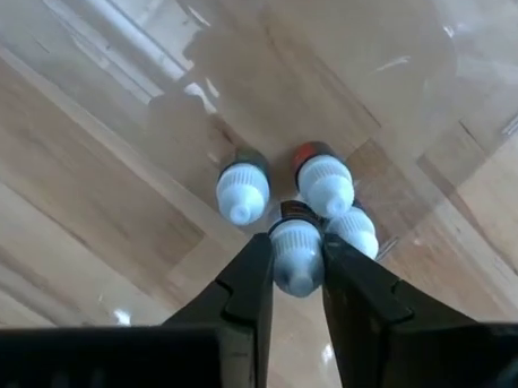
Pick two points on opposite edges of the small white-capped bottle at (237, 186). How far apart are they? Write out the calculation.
True size ≈ 1.8 cm
Opposite edges: (216, 186), (268, 186)
Size in pixels = 268 - 216 = 52 px
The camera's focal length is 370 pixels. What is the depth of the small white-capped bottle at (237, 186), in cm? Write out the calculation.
Depth = focal length × true size / size in pixels = 370 × 1.8 / 52 = 12.8 cm
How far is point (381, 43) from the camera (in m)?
0.142
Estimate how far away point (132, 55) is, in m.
0.143
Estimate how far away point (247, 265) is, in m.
0.082
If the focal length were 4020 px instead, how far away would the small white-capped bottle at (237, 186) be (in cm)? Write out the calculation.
Depth = focal length × true size / size in pixels = 4020 × 1.8 / 52 = 139.2 cm
